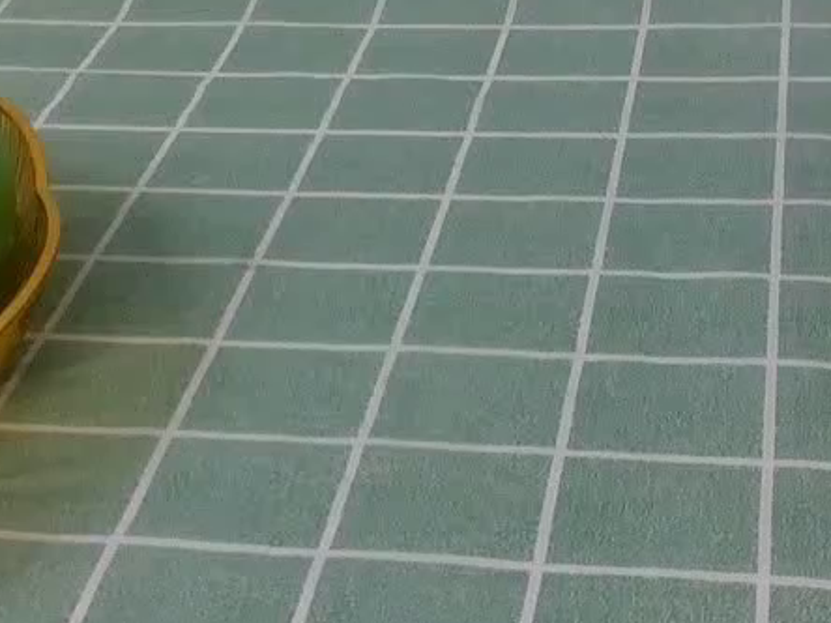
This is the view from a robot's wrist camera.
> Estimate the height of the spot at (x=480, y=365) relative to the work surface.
It's 0 millimeters up.
